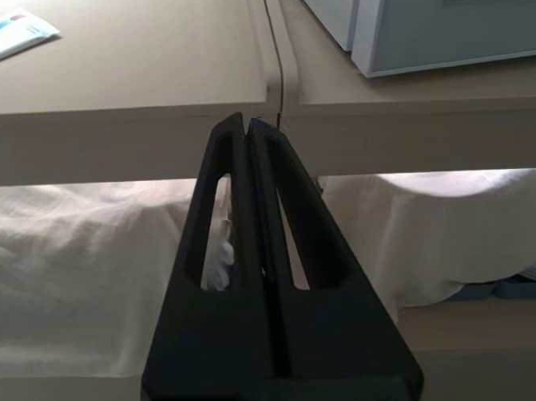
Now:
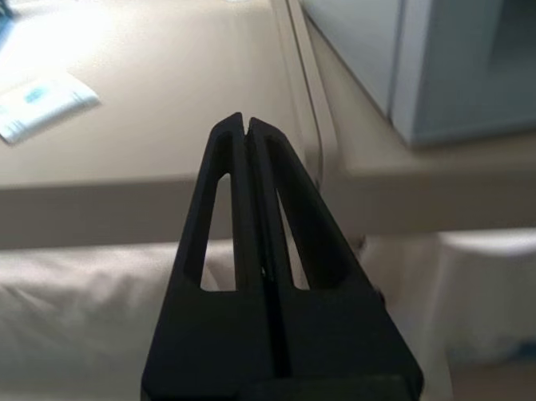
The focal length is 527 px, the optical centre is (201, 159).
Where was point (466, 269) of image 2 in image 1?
[417, 211]
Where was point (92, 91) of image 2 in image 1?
[52, 26]
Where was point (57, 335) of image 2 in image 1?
[16, 281]
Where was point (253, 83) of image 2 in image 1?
[217, 21]
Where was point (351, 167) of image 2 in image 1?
[310, 100]
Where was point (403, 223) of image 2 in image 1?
[360, 158]
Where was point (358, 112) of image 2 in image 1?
[319, 50]
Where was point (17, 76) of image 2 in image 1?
out of view
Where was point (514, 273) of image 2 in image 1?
[460, 217]
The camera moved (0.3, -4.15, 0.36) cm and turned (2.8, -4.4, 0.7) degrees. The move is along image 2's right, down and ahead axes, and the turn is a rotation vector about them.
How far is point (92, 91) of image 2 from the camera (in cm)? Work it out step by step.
In image 1: (52, 26)
Lens distortion: small
Without the rotation = (52, 26) rotated by (-2.8, 4.4, -0.7) degrees = (95, 57)
Parallax in y = 57 - 91 = -34 px
Pixels from centre = 57 - 159 = -102 px
Depth = (focal length * move down - pixels from centre * move ahead) / parallax = (527 * (-4.15) - (-102) * 0.36) / (-34) = (-2187.05 - (-36.72)) / (-34) = -2150.33 / (-34) = 63.2 cm
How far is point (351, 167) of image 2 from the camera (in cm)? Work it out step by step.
In image 1: (310, 100)
Lens distortion: small
Without the rotation = (310, 100) rotated by (-2.8, 4.4, -0.7) degrees = (352, 123)
Parallax in y = 123 - 167 = -44 px
Pixels from centre = 123 - 159 = -36 px
Depth = (focal length * move down - pixels from centre * move ahead) / parallax = (527 * (-4.15) - (-36) * 0.36) / (-44) = (-2187.05 - (-12.96)) / (-44) = -2174.09 / (-44) = 49.4 cm
